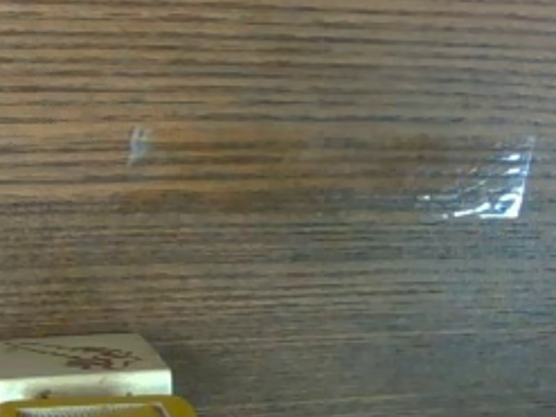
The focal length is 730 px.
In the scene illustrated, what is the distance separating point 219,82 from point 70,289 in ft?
0.171

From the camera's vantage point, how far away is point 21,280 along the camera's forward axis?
141 millimetres

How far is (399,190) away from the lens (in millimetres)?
171

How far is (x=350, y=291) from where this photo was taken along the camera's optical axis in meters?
0.168

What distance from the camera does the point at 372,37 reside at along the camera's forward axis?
16.6 centimetres

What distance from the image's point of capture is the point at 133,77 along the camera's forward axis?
0.148 metres

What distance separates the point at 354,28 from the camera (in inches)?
6.45

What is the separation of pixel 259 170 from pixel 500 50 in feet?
0.196

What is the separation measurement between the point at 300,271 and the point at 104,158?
4.9 cm

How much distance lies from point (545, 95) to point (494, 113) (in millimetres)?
13

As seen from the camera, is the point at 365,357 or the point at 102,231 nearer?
the point at 102,231

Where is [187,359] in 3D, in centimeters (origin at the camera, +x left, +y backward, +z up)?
(1.9, -15.5, -3.2)

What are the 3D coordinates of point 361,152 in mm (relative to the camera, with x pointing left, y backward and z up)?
(-17, -166, 12)

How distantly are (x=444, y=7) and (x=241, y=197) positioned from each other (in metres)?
0.059

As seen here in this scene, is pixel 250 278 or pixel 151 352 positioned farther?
pixel 250 278

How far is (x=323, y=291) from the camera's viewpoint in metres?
0.166

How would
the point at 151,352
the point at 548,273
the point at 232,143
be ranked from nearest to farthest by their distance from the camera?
the point at 151,352 → the point at 232,143 → the point at 548,273

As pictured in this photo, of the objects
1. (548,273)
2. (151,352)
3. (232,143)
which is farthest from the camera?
(548,273)

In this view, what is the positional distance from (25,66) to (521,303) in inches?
4.87

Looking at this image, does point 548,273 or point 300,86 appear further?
point 548,273

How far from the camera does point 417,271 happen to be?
0.174m

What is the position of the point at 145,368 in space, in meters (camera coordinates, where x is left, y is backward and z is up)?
(0.023, -0.123, -0.028)

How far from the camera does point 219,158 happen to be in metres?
0.155
